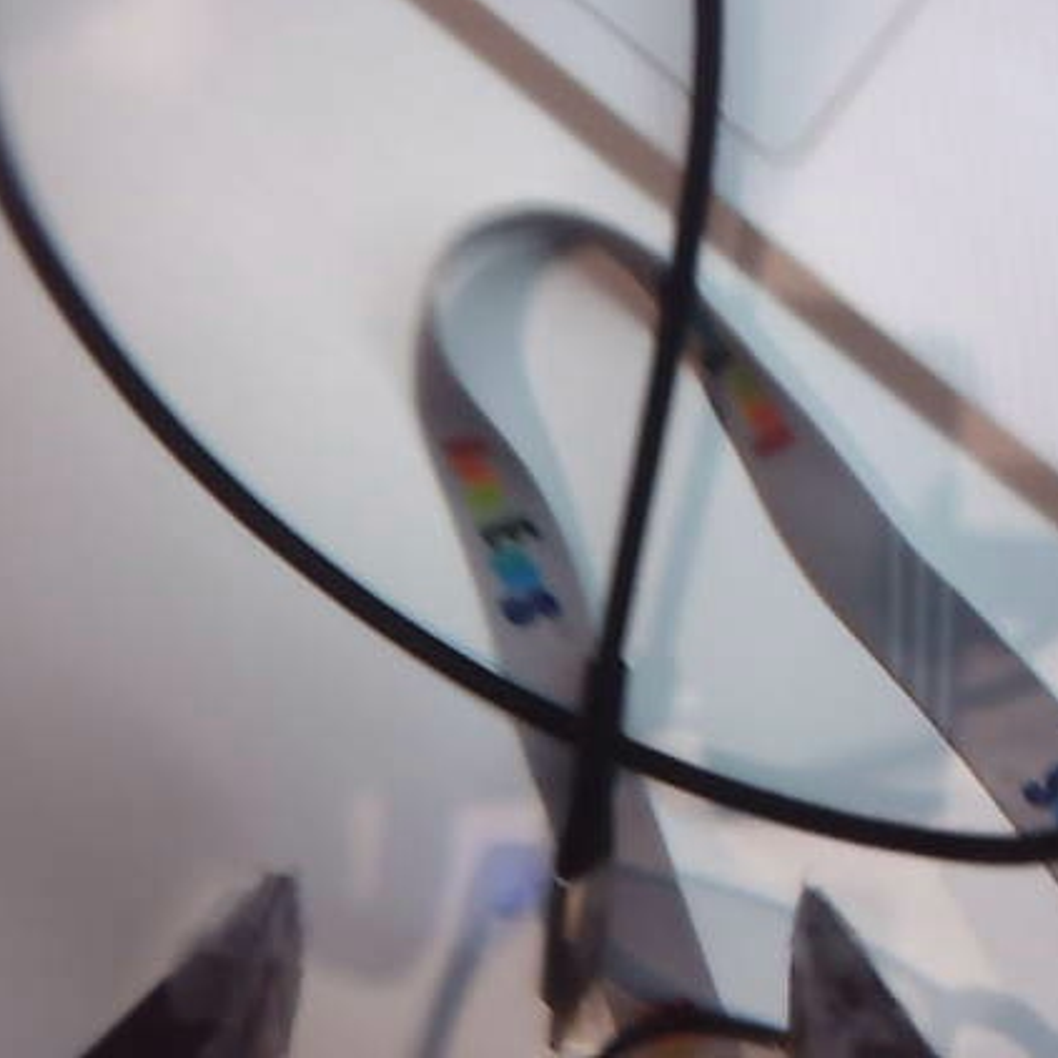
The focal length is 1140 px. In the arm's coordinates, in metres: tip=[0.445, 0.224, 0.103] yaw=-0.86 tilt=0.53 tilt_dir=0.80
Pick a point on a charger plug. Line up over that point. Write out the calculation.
Charger plug: pixel (572, 818)
Going straight down, the gripper lands at: (605, 733)
Offset right in the picture ≈ -0.004 m
Offset up in the picture ≈ -0.011 m
Picture right, in the arm's axes = (cos(yaw), sin(yaw)) = (cos(-0.86), sin(-0.86)) = (0.652, -0.758)
Picture up, in the arm's axes = (-sin(yaw), cos(yaw)) = (0.758, 0.652)
Move = offset right · picture right + offset up · picture up = -0.004 · (0.652, -0.758) + (-0.011) · (0.758, 0.652) = (-0.011, -0.004) m
Goal = tip + move = (0.445, 0.224) + (-0.011, -0.004) = (0.434, 0.220) m
Length of the move = √((-0.011)² + (-0.004)²) = 0.012 m
Lined up to begin with (within 0.02 m)? 0.012 < 0.02, so yes
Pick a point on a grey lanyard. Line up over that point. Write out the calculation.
Grey lanyard: pixel (936, 683)
Going straight down, the gripper lands at: (605, 733)
Offset right in the picture ≈ 0.043 m
Offset up in the picture ≈ 0.007 m
Picture right, in the arm's axes = (cos(yaw), sin(yaw)) = (cos(-0.86), sin(-0.86)) = (0.652, -0.758)
Picture up, in the arm's axes = (-sin(yaw), cos(yaw)) = (0.758, 0.652)
Move = offset right · picture right + offset up · picture up = 0.043 · (0.652, -0.758) + 0.007 · (0.758, 0.652) = (0.033, -0.028) m
Goal = tip + move = (0.445, 0.224) + (0.033, -0.028) = (0.478, 0.196) m
Length of the move = √(0.033² + (-0.028)²) = 0.043 m
Lined up to begin with (within 0.02 m)? 0.043 ≥ 0.02, so no
